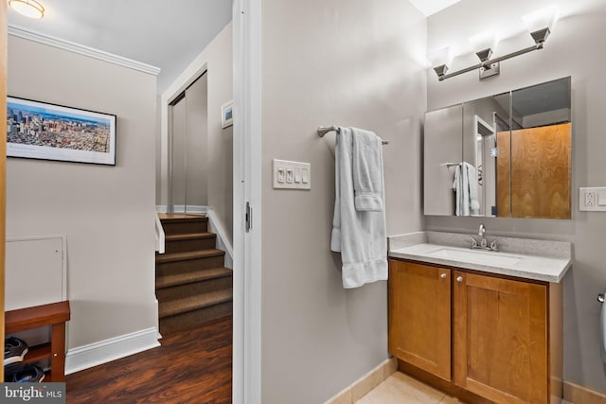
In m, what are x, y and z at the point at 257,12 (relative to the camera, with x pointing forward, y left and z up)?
(1.15, 0.19, 0.77)

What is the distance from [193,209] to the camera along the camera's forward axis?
4043 mm

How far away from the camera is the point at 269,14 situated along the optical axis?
3.93 ft

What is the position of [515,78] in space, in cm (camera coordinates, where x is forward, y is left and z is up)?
(178, -134, 78)

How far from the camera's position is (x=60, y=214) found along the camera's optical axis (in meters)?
1.82

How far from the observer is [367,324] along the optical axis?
1623mm

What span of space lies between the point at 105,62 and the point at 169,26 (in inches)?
39.8

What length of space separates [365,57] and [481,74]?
0.89 metres

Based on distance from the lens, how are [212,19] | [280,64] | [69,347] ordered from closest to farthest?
1. [280,64]
2. [69,347]
3. [212,19]

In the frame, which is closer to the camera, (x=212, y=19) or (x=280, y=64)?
(x=280, y=64)

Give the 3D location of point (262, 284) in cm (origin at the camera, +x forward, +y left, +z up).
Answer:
(117, 17, -34)

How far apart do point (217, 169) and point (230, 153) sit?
0.38 m

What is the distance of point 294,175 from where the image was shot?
1271mm

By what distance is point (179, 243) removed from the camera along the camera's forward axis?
9.97 feet

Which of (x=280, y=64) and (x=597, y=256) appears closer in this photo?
(x=280, y=64)

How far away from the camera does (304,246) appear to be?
1316mm

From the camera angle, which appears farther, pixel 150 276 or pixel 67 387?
pixel 150 276

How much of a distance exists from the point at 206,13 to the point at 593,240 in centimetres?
322

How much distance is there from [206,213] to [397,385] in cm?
285

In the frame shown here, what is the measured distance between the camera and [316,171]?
136cm

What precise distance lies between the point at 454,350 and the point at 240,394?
1.09m

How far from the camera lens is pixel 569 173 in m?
1.54

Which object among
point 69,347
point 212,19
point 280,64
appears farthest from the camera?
point 212,19
